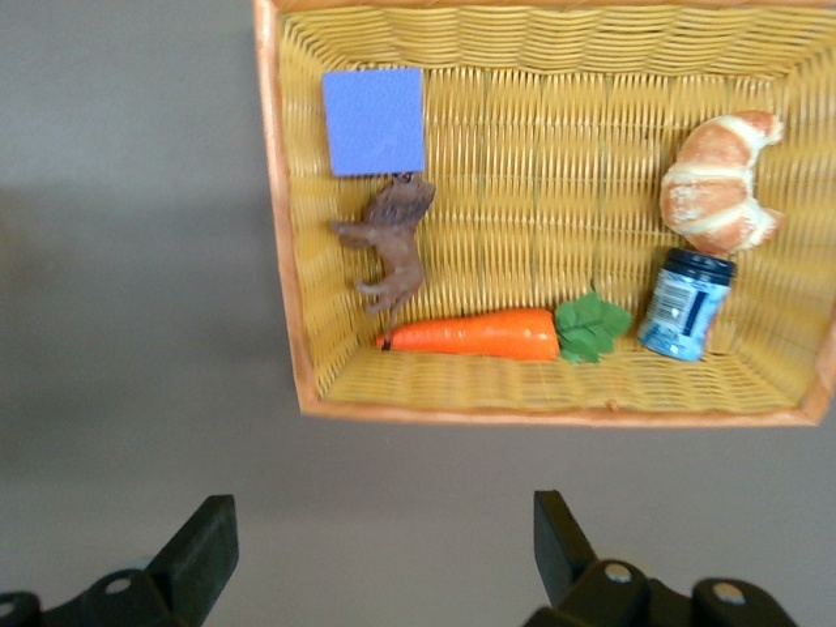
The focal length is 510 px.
The estimated depth of the blue labelled can from the camera is 36 cm.
In the real world, the longest dimension of the blue labelled can is about 8 cm.
The purple block at (374, 120) and the blue labelled can at (685, 305) are 25 cm apart.
The range from the camera to the purple block is 31 cm.
